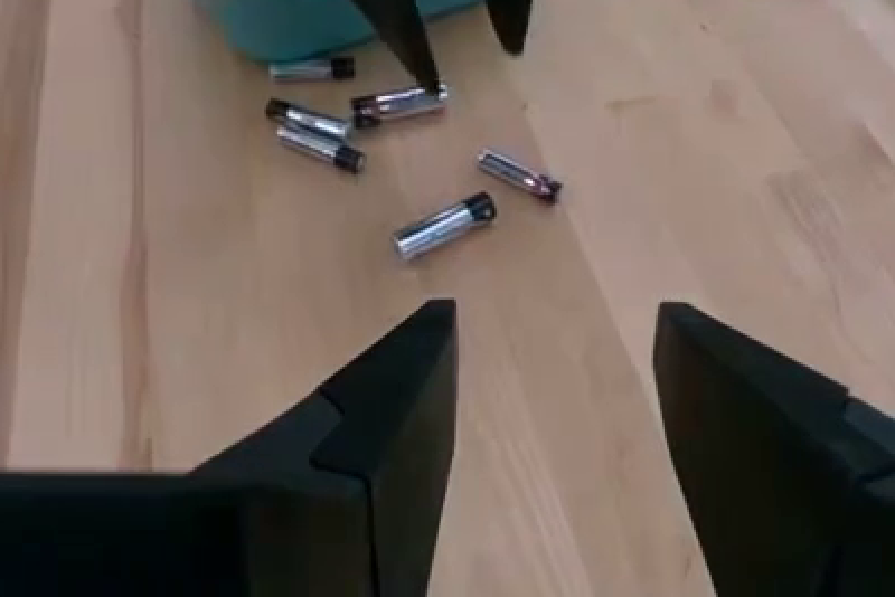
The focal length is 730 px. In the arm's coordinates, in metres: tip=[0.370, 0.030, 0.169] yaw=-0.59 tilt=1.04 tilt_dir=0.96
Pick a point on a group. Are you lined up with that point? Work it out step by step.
Group: pixel (441, 224)
Going straight down, the gripper lands at: (500, 581)
Error right in the picture: about -0.026 m
Error up in the picture: about 0.141 m
Picture right, in the arm's axes = (cos(yaw), sin(yaw)) = (cos(-0.59), sin(-0.59)) = (0.831, -0.556)
Picture up, in the arm's axes = (-sin(yaw), cos(yaw)) = (0.556, 0.831)
Move = error right * picture right + error up * picture up = -0.026 * (0.831, -0.556) + 0.141 * (0.556, 0.831) = (0.057, 0.132) m
New position = tip + move = (0.370, 0.030) + (0.057, 0.132) = (0.427, 0.162) m
Length of the move = sqrt(0.057^2 + 0.132^2) = 0.144 m
Lined up (within 0.02 m)? 0.144 >= 0.02, so no
